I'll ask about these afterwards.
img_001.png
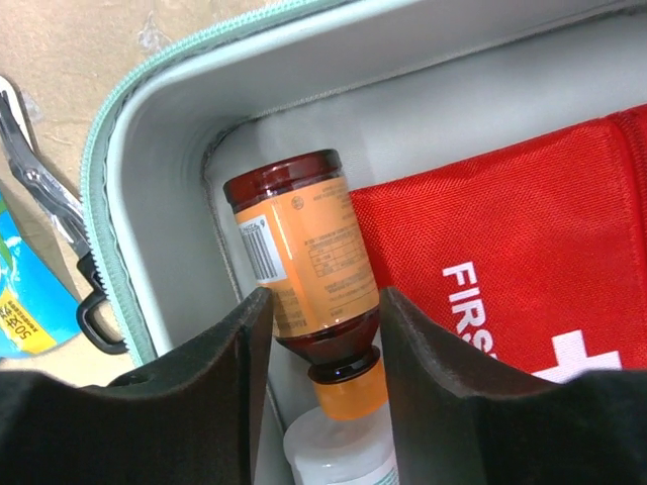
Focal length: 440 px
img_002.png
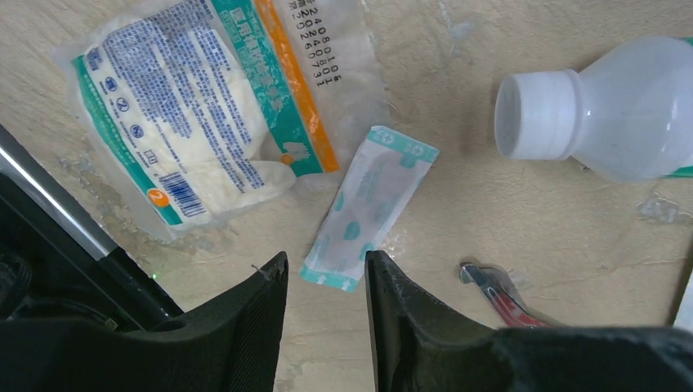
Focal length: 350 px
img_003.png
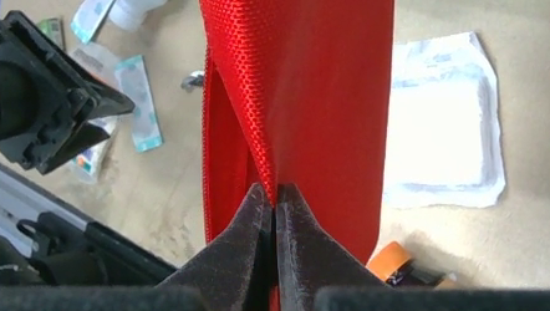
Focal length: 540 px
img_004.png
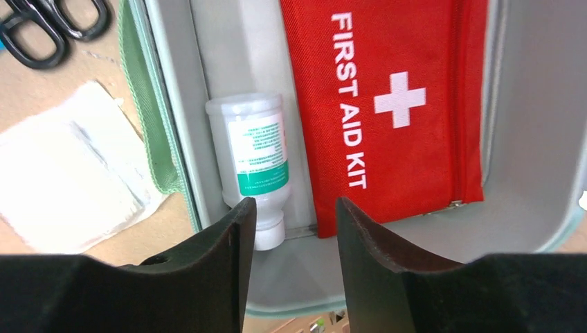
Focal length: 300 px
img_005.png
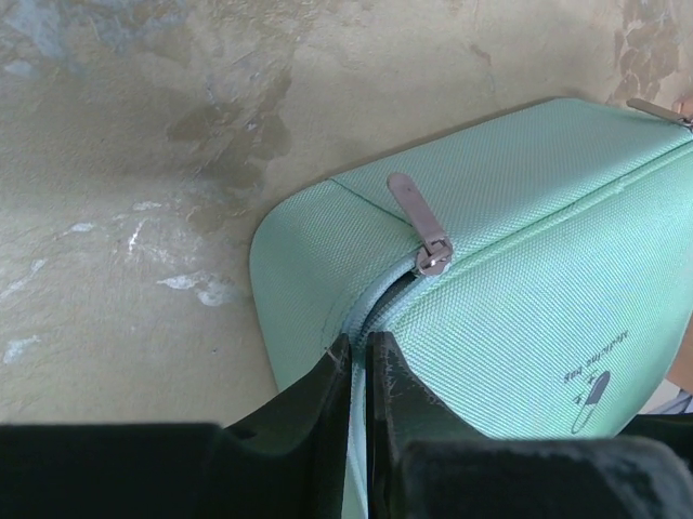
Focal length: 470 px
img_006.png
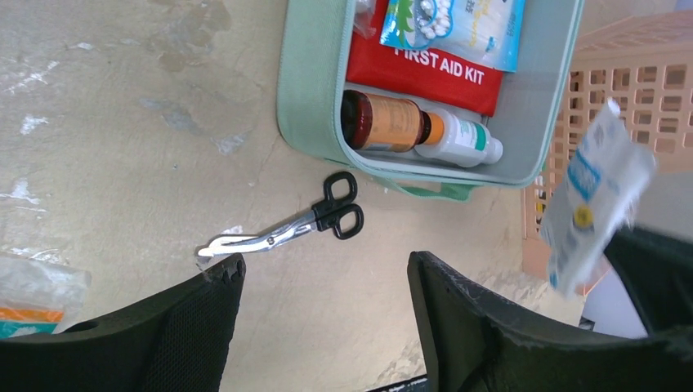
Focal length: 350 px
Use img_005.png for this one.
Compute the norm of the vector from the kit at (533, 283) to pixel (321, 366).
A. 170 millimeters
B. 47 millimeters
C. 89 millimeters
C

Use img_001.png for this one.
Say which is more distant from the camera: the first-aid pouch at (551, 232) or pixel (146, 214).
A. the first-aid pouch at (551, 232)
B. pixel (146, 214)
A

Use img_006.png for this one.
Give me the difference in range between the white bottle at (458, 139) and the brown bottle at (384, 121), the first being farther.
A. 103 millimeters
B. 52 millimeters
B

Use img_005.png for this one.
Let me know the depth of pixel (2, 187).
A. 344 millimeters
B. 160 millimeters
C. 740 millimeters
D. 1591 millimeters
B

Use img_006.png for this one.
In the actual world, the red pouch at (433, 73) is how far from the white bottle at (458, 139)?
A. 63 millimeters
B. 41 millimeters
A

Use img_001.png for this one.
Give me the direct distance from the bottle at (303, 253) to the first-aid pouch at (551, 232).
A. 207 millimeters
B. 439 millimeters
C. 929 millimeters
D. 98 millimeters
D

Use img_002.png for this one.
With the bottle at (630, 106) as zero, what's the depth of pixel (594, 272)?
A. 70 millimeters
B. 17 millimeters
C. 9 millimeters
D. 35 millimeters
A

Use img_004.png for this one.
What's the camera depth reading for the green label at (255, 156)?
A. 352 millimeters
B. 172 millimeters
B

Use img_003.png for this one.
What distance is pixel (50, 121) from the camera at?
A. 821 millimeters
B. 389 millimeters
B

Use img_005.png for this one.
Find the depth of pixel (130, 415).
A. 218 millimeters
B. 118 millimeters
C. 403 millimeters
A

